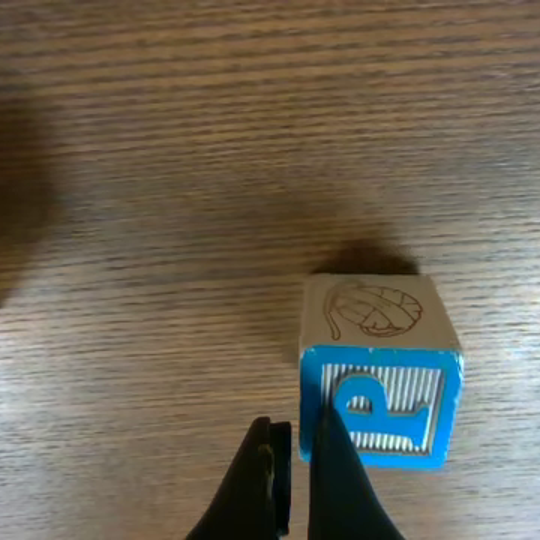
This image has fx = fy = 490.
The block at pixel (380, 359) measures 3 cm across.
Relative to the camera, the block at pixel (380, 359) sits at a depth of 9 cm.
